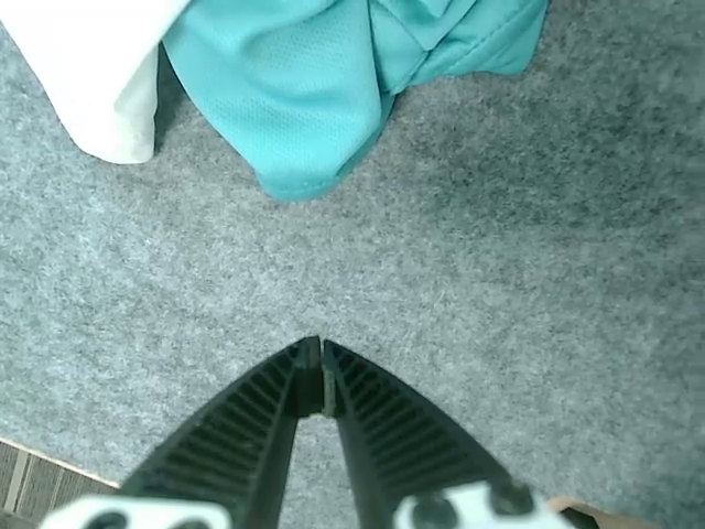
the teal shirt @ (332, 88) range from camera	15.1 centimeters.
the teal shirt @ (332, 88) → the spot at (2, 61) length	13.3 centimeters.
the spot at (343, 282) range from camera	20.2 centimeters.
